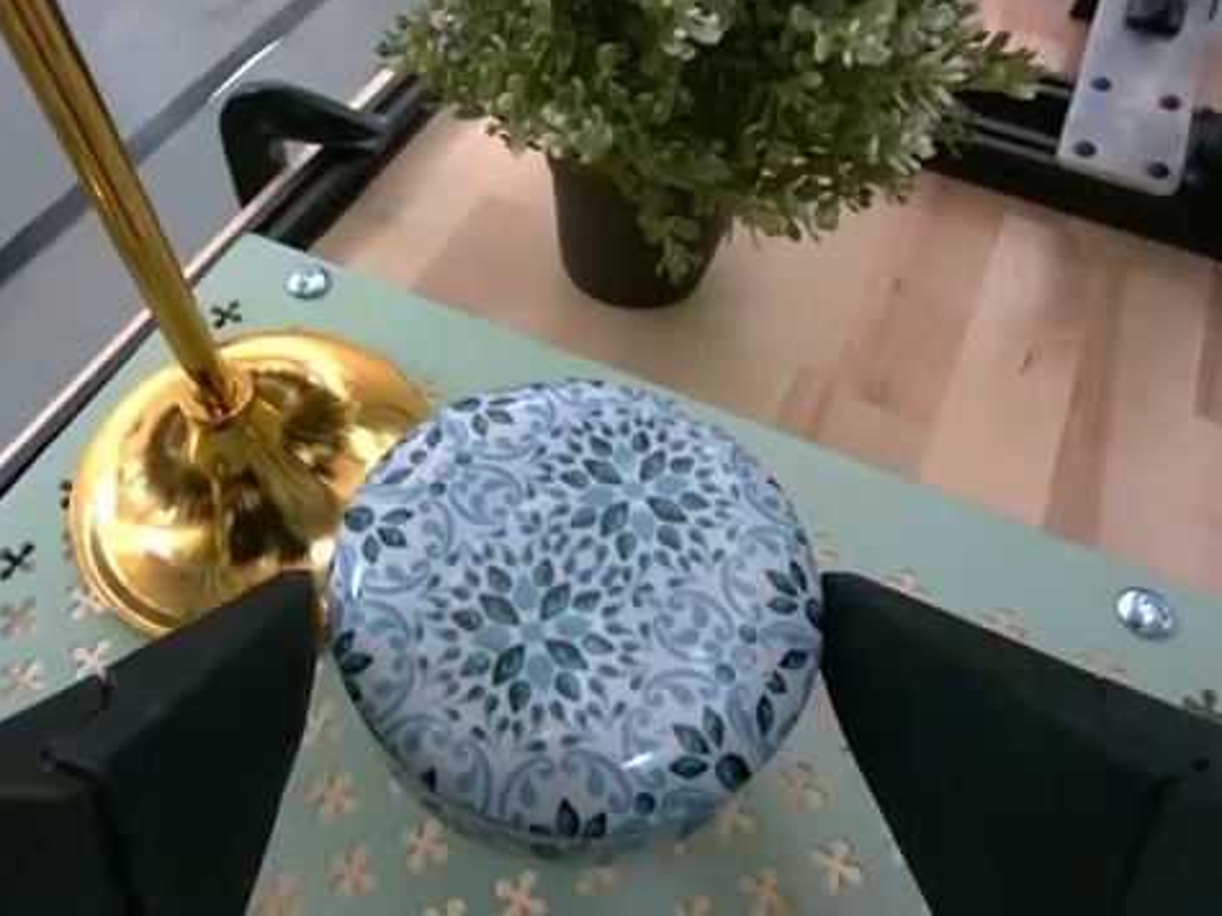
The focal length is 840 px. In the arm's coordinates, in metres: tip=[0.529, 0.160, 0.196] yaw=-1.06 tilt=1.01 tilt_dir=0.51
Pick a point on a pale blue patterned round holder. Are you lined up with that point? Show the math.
Pale blue patterned round holder: pixel (567, 621)
Spot straight below the gripper: (573, 605)
Offset right in the picture ≈ -0.003 m
Offset up in the picture ≈ -0.009 m
Picture right, in the arm's axes = (cos(yaw), sin(yaw)) = (cos(-1.06), sin(-1.06)) = (0.489, -0.872)
Picture up, in the arm's axes = (-sin(yaw), cos(yaw)) = (0.872, 0.489)
Move = offset right × picture right + offset up × picture up = -0.003 × (0.489, -0.872) + (-0.009) × (0.872, 0.489) = (-0.009, -0.002) m
Goal = tip + move = (0.529, 0.160) + (-0.009, -0.002) = (0.520, 0.158) m
Length of the move = √((-0.009)² + (-0.002)²) = 0.009 m
Lined up (within 0.02 m)? 0.009 < 0.02, so yes
